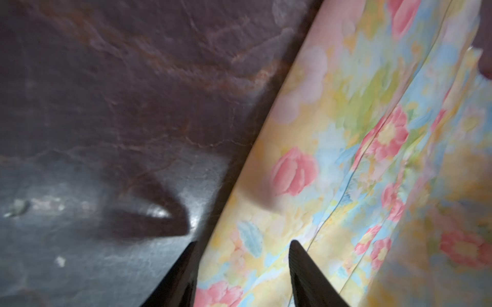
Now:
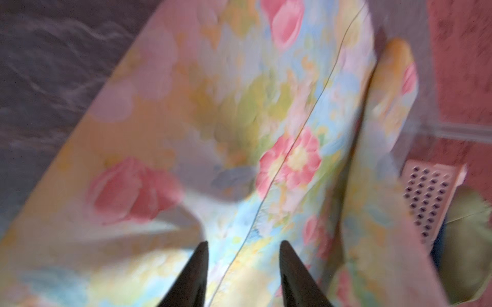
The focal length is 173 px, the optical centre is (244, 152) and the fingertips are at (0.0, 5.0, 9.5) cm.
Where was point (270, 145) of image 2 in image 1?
[373, 126]
